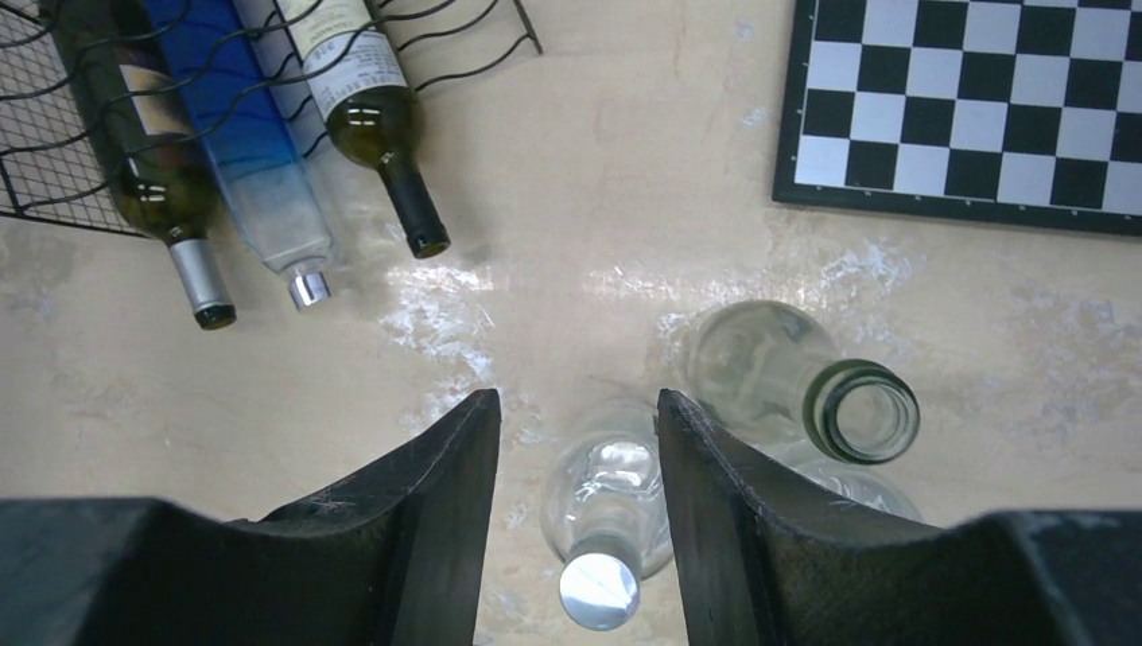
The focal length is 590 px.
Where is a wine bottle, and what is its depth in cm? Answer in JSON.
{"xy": [371, 108], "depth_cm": 41.5}
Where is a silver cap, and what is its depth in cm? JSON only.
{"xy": [307, 285], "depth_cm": 43.9}
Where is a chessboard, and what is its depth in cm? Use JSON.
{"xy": [962, 113], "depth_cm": 42.6}
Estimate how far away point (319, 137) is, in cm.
48.1
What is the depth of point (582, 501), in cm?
31.8
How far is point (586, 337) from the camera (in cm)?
47.9
